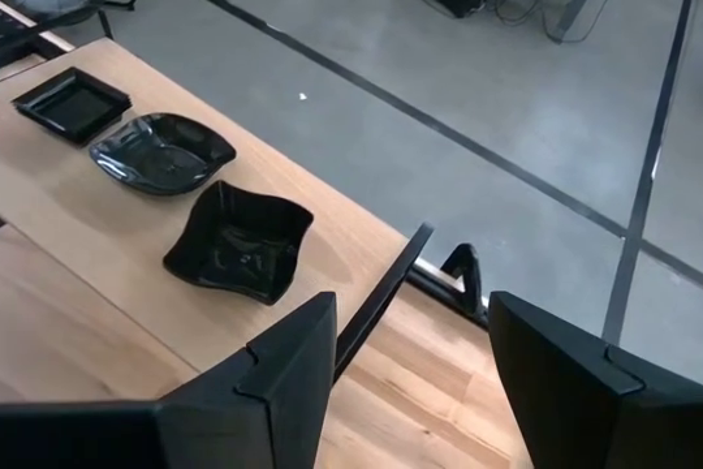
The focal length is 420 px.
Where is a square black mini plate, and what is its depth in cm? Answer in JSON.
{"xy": [74, 103], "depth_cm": 36.8}
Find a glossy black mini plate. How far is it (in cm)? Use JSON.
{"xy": [233, 254], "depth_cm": 33.7}
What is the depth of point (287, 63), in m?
2.017
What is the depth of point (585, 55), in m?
2.677
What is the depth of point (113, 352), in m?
0.422
